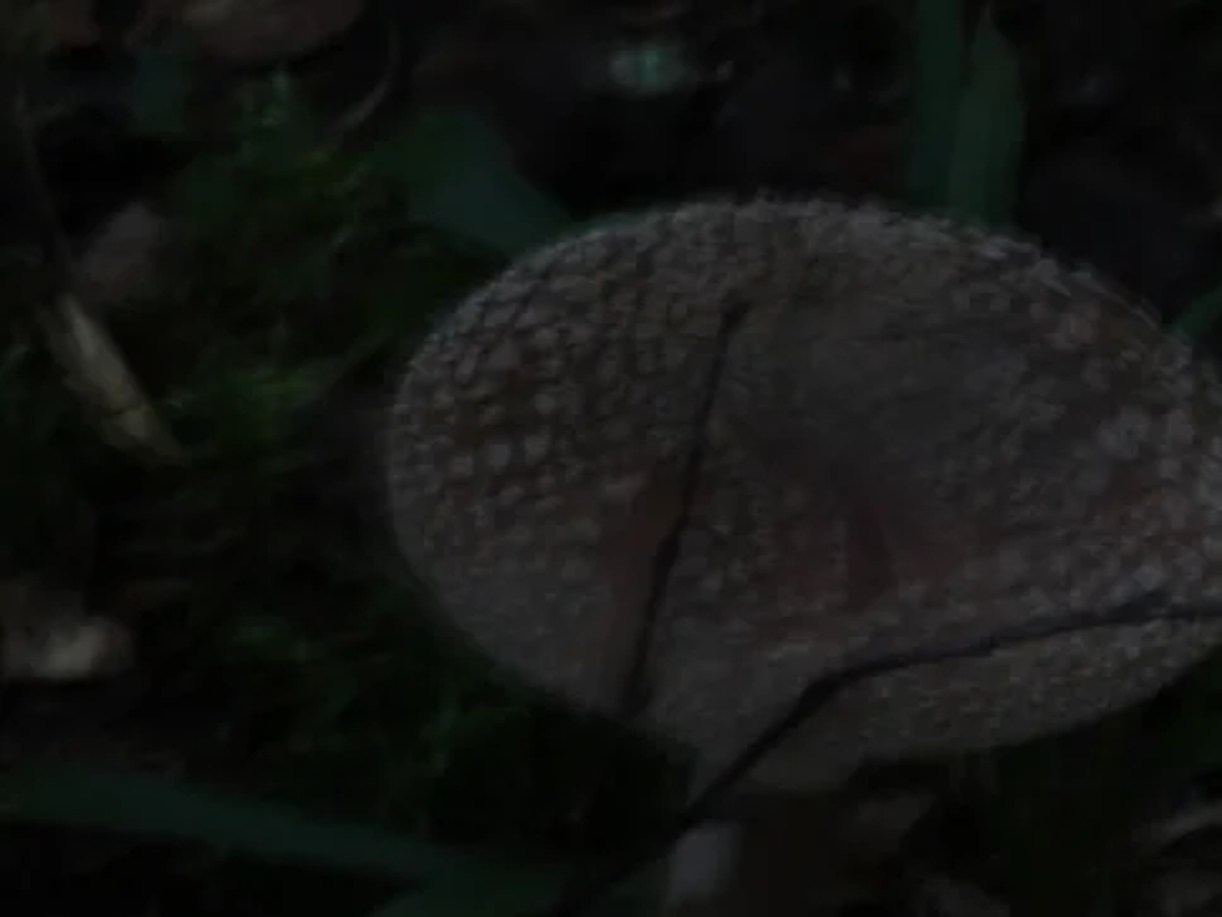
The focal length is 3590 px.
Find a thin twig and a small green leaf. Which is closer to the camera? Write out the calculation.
Thin twig: pixel (975, 653), depth ≈ 36.8 cm
Small green leaf: pixel (988, 130), depth ≈ 50.5 cm
Depths: 36.8 < 50.5
Answer: thin twig
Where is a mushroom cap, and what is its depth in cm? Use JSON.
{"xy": [819, 481], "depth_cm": 38.6}
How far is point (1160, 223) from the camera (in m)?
0.55
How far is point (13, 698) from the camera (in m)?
0.49
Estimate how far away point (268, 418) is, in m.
0.51
